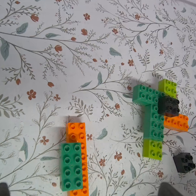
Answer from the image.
> Planning a pinch grasp: is the black cap brick at (168, 105) narrower than the 6 cm finger gap? Answer in JSON.
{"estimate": true}
> Compared to 2 cm, is the loose black brick at (184, 162) wider? Answer in JSON.
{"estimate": true}
> the depth at the loose black brick at (184, 162)? I need it in cm. Answer in JSON.
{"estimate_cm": 33.1}
